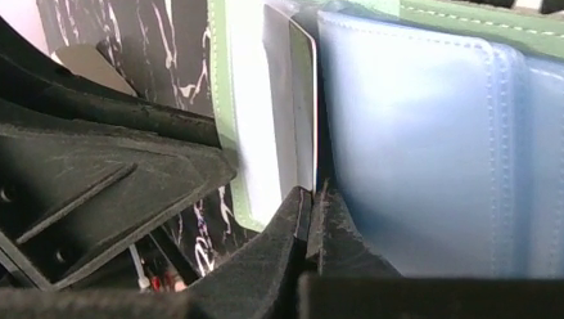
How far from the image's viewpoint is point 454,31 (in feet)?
0.35

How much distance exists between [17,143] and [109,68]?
18.1cm

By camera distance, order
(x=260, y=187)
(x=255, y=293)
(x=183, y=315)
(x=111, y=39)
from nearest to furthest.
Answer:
(x=183, y=315), (x=255, y=293), (x=260, y=187), (x=111, y=39)

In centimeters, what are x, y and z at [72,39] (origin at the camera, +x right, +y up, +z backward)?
(-16.9, 9.9, -47.0)

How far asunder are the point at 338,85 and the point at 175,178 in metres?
0.09

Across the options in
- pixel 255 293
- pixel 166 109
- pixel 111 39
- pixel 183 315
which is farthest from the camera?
pixel 111 39

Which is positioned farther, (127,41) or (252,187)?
(127,41)

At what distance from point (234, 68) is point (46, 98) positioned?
8.3 centimetres

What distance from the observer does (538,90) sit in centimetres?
8.9

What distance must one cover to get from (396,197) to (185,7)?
0.484 ft

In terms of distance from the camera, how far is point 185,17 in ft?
0.79

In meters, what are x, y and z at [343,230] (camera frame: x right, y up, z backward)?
(0.012, -0.014, -0.107)

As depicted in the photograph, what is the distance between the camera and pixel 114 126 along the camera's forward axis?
0.21m

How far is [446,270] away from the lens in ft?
0.40

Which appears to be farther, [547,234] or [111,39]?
[111,39]

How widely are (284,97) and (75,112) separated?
0.10m

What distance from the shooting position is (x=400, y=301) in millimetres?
32

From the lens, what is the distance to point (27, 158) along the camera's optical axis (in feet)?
0.68

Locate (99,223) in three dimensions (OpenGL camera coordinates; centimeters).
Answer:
(-6.7, -2.3, -21.7)

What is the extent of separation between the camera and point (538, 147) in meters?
0.09

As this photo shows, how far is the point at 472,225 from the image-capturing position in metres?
0.11

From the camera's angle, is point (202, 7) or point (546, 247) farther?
point (202, 7)

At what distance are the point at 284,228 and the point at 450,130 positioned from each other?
0.04 m
